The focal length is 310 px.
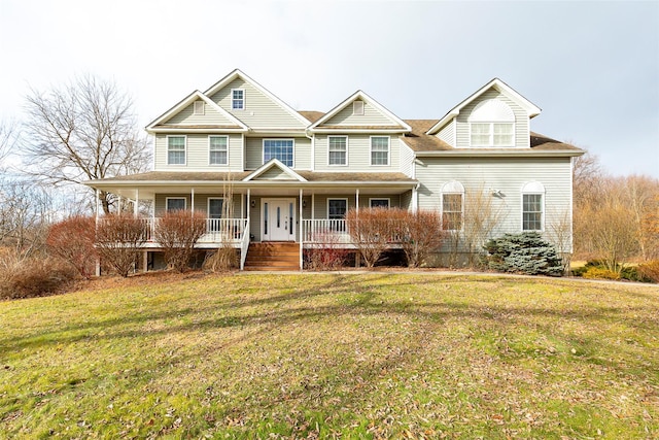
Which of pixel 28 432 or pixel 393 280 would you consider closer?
pixel 28 432

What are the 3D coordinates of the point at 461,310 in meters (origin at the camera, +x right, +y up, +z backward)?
(2.83, -1.94, -6.57)

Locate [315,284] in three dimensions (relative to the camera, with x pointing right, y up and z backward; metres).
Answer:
(-0.41, -1.92, -9.07)

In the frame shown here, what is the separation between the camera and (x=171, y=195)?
15242 mm

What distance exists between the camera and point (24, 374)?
413 centimetres

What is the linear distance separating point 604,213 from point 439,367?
13.6 meters

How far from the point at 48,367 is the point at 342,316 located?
4.63 metres

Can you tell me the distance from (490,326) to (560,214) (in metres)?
10.7

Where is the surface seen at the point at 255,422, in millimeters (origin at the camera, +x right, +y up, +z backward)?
(-740, -2039, -3086)

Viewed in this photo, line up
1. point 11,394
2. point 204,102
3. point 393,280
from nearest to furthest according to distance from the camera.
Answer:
point 11,394 → point 393,280 → point 204,102

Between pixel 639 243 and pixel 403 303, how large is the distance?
1299cm

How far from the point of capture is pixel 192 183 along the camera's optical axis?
505 inches

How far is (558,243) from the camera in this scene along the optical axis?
1298 cm

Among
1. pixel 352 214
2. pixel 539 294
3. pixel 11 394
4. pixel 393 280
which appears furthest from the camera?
pixel 352 214

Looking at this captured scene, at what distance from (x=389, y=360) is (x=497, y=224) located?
11.3 metres

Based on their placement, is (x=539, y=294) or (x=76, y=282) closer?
(x=539, y=294)

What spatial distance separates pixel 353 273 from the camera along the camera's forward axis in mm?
10898

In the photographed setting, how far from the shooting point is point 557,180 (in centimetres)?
1357

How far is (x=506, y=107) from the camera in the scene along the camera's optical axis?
46.1ft

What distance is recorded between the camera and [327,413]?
10.5 feet

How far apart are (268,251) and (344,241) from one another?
3.41 meters

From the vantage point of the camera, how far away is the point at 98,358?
462cm

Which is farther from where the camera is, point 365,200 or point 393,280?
point 365,200
